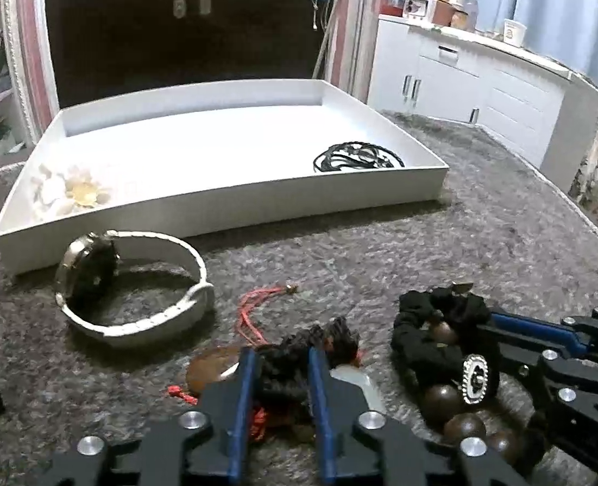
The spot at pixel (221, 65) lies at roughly 149.5 cm from the camera.
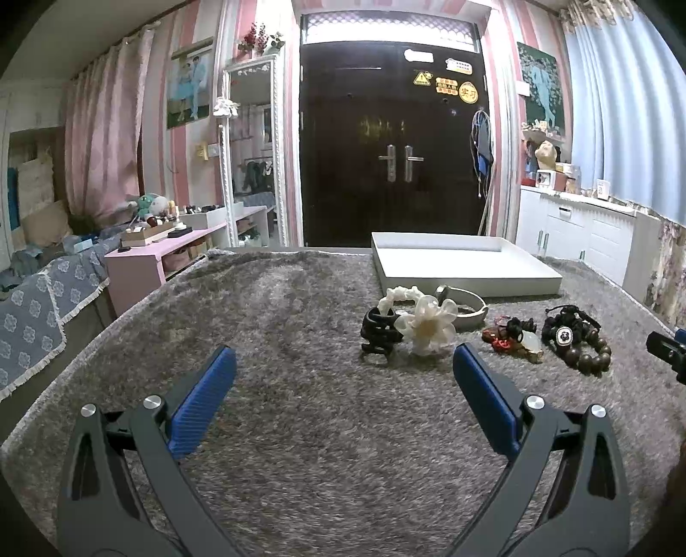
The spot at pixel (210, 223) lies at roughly 140.7 cm from the camera.
